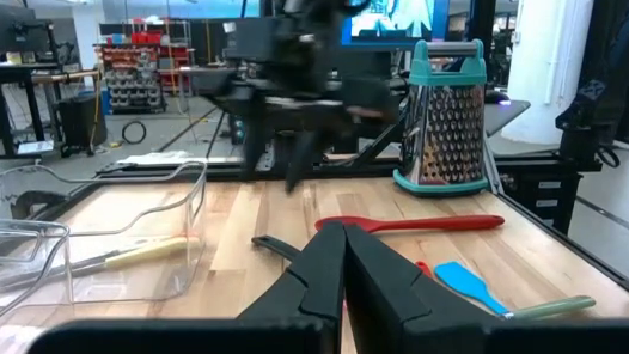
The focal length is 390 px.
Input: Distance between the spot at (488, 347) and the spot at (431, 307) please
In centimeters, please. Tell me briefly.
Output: Looks like 2.4 centimetres.
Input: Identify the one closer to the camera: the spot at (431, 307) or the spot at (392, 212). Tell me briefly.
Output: the spot at (431, 307)
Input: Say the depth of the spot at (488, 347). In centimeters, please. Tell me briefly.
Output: Around 3.9 centimetres.
